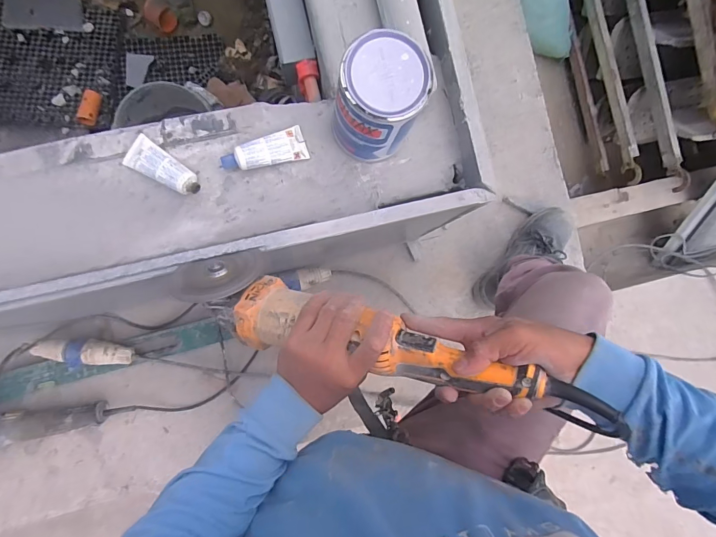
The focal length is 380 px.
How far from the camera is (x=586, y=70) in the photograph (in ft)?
5.958

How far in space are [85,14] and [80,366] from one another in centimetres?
158.2

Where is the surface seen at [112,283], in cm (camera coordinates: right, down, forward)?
(-28.2, 1.7, 43.9)

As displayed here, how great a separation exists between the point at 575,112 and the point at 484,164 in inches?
69.20

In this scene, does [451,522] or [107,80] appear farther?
[107,80]

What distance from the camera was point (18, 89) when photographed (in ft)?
4.915

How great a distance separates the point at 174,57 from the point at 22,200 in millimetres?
1446

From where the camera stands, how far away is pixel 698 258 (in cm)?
178.6

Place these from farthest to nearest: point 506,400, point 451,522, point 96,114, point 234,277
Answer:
point 96,114 → point 234,277 → point 506,400 → point 451,522

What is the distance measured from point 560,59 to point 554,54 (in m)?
0.036

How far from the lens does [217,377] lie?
2.885ft

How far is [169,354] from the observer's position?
2.794ft

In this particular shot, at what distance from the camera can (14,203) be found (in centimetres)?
49.8

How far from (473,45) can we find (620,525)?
186.8cm

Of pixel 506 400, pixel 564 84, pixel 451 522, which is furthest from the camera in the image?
pixel 564 84

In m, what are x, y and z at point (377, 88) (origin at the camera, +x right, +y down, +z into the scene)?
(0.021, -0.192, 0.407)

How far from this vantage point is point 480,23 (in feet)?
3.319

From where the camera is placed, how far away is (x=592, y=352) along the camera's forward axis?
319 millimetres

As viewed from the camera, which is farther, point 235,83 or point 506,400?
point 235,83

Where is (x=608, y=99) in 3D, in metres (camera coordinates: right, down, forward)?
(1.123, -0.758, 1.711)

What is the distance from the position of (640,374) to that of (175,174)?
528 millimetres

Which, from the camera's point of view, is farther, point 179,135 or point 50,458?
point 50,458

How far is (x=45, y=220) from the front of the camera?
50.4cm
